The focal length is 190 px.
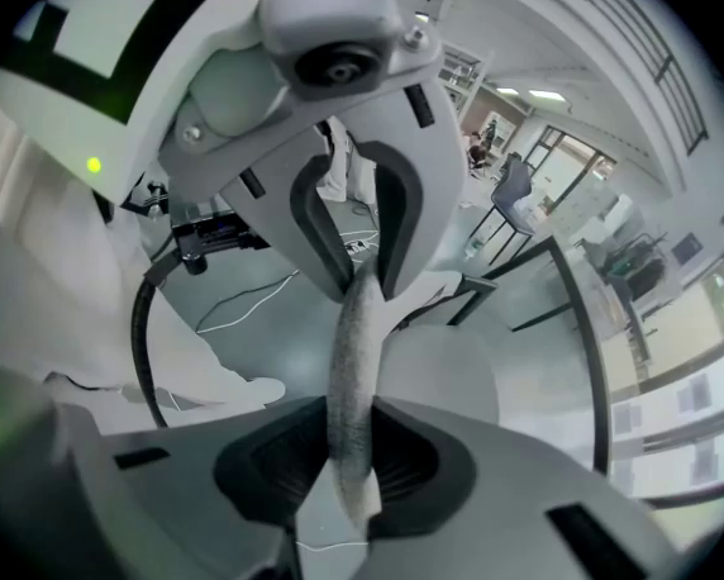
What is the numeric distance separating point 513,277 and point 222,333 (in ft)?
7.705

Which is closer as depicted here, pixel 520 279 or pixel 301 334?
pixel 301 334

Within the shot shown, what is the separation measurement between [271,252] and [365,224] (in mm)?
747

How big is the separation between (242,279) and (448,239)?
1.692 metres

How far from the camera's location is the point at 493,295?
138.8 cm

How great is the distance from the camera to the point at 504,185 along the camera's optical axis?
1308 millimetres

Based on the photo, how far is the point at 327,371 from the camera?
841 mm

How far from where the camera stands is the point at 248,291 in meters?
0.954

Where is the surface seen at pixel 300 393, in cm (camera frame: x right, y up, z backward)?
(-27.0, -45.9, -75.6)

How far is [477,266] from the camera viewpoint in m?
1.580

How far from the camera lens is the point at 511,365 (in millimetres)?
1084

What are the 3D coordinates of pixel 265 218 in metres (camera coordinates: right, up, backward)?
(-0.050, 0.038, -0.090)

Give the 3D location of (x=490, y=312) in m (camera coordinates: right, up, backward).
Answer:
(0.959, -0.156, -1.282)

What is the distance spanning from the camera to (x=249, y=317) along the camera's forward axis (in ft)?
2.895

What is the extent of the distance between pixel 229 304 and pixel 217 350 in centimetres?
25.3

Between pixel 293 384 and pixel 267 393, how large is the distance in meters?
0.122

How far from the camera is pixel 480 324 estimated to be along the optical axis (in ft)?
3.911

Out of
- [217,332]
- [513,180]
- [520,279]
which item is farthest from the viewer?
[520,279]

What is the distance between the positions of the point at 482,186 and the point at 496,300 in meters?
3.823

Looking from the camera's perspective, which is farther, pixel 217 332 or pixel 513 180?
pixel 513 180

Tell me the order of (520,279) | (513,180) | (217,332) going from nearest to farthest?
(217,332)
(513,180)
(520,279)

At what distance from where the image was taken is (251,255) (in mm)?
1082

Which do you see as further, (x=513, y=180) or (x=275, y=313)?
(x=513, y=180)
